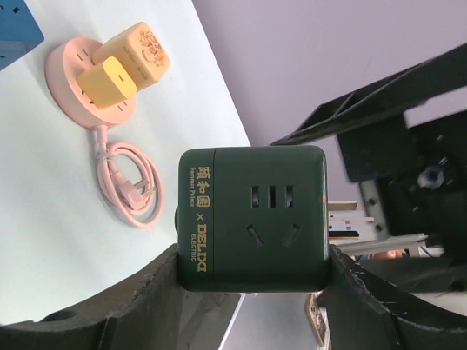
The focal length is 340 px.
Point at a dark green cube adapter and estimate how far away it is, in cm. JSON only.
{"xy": [253, 216], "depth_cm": 12.3}
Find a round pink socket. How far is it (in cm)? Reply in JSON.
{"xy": [67, 81], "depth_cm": 35.4}
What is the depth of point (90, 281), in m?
0.36
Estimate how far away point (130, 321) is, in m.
0.08
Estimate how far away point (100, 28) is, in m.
0.45
